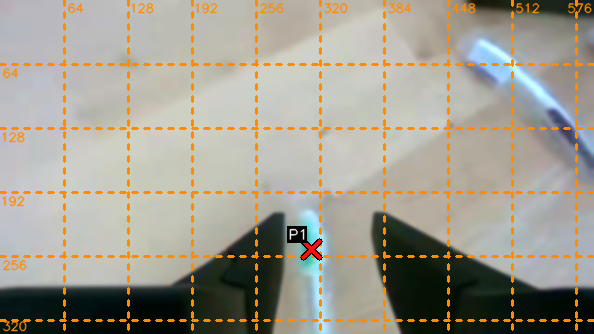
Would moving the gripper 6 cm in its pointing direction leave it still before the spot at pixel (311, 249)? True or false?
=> false
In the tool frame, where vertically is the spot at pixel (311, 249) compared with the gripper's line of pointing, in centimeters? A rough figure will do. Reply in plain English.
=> I'd say 4 cm down.
